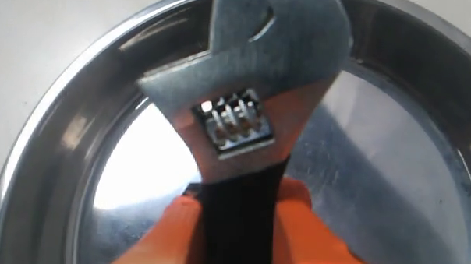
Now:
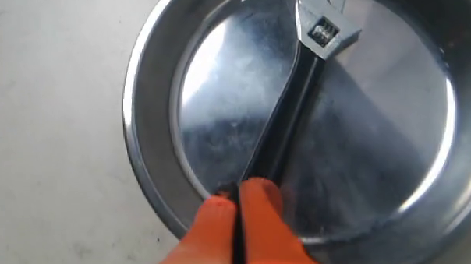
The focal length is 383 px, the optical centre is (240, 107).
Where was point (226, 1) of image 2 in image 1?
hidden
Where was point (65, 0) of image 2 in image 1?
out of view
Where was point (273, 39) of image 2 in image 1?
hidden
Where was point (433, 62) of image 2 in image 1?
[443, 151]
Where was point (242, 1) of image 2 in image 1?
hidden
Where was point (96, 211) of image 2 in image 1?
out of view
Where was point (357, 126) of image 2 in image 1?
hidden
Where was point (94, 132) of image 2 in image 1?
out of view
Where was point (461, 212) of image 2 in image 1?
out of view
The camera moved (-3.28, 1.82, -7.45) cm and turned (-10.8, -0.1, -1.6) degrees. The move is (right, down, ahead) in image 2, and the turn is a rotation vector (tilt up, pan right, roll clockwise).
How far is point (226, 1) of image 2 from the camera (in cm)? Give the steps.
Same point in image 1: hidden, so can't triangulate
Estimated depth: about 27.8 cm
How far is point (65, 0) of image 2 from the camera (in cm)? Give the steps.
Same point in image 1: out of view, so can't triangulate
Estimated depth: about 31.7 cm
